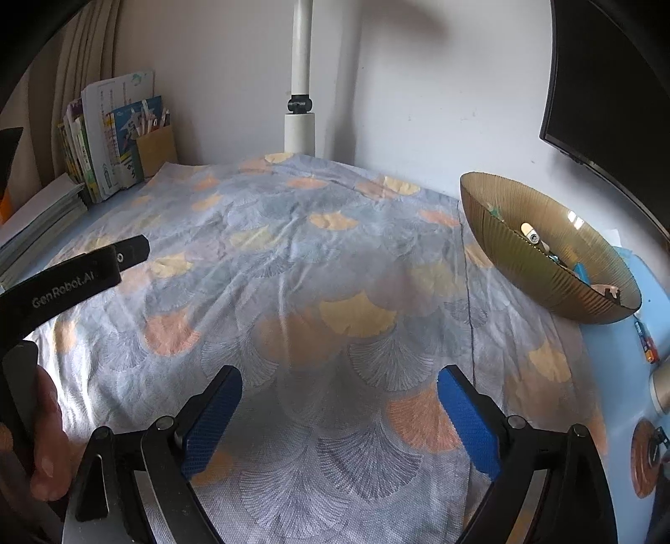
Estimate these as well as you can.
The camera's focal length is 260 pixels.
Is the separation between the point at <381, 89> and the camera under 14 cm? No.
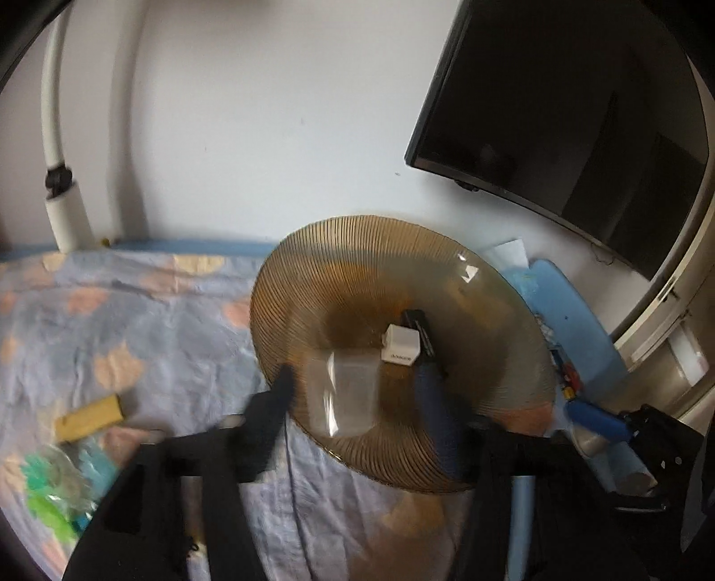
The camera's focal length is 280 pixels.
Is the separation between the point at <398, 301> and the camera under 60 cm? Yes.
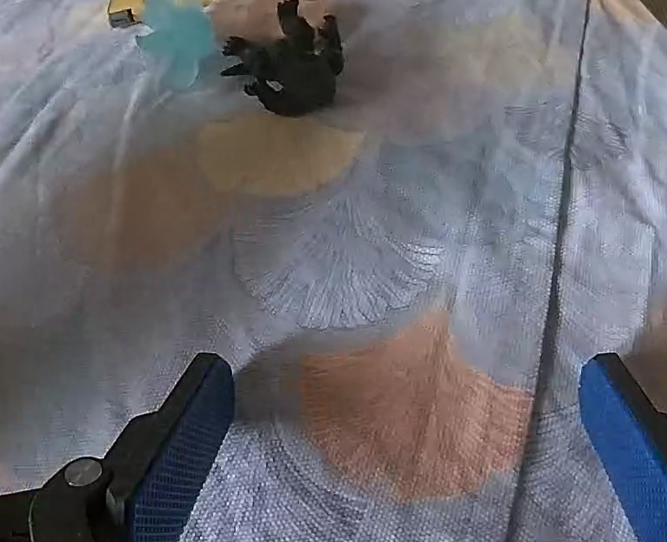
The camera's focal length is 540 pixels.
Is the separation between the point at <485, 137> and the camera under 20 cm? Yes.
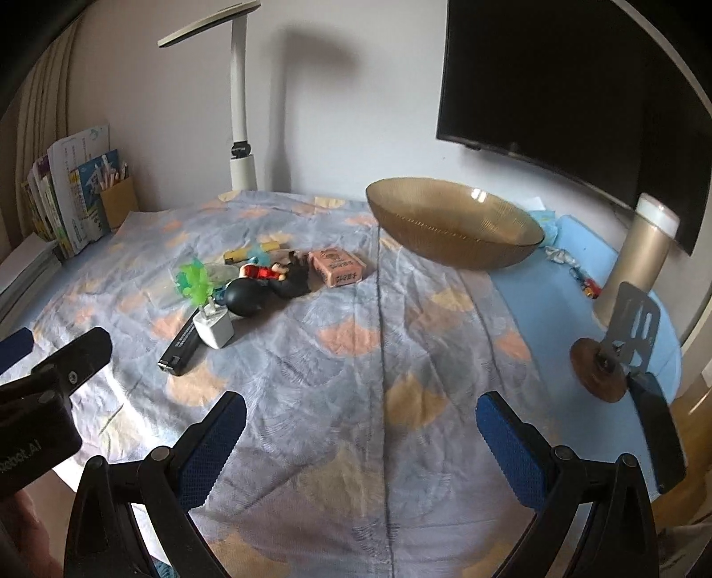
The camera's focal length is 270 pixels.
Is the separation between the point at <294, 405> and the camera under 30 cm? Yes.
